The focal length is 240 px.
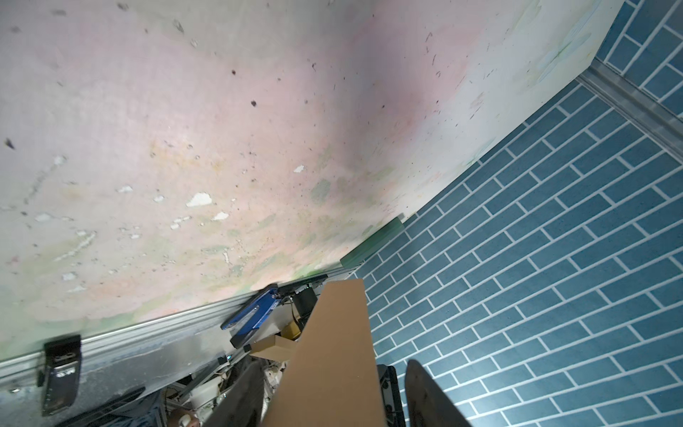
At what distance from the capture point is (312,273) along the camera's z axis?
2.122ft

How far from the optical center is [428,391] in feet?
0.241

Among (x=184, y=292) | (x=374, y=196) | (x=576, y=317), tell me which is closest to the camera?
(x=184, y=292)

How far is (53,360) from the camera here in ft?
0.866

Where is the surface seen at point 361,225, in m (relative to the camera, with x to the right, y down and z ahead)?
(0.065, -0.015, 0.538)

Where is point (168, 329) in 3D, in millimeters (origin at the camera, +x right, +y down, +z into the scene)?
(-287, 157, 421)

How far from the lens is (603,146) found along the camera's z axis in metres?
0.545

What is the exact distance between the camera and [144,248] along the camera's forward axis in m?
0.230

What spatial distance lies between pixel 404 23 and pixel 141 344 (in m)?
0.542

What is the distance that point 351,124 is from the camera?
248mm

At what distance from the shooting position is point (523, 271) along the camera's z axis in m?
0.628

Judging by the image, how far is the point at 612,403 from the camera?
54.6 cm

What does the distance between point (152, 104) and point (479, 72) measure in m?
0.349

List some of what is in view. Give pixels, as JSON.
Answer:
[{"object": "box", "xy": [333, 351]}]

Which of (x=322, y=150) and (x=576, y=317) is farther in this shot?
(x=576, y=317)

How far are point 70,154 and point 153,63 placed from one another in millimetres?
71

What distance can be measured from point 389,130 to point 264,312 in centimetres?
41.6

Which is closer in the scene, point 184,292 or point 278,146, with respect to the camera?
point 278,146
